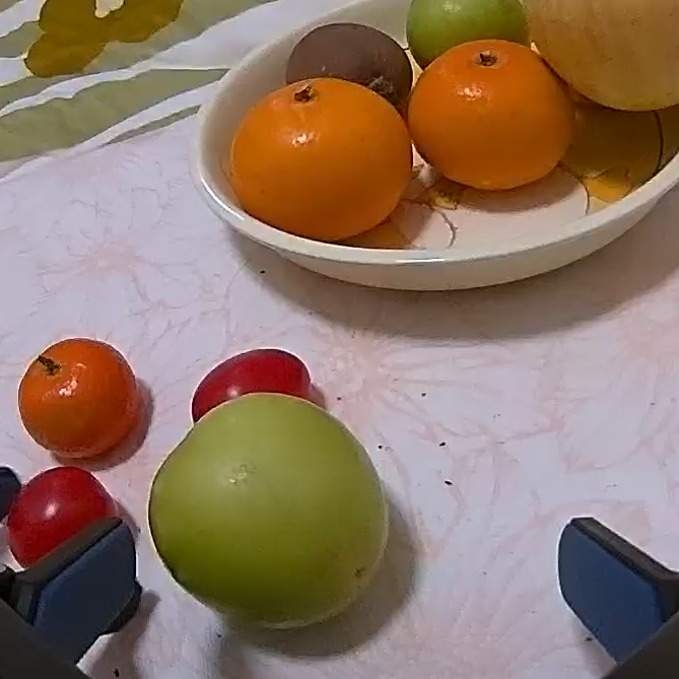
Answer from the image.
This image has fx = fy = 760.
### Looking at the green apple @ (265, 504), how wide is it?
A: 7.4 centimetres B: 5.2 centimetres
B

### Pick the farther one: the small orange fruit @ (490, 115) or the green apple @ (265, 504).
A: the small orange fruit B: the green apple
A

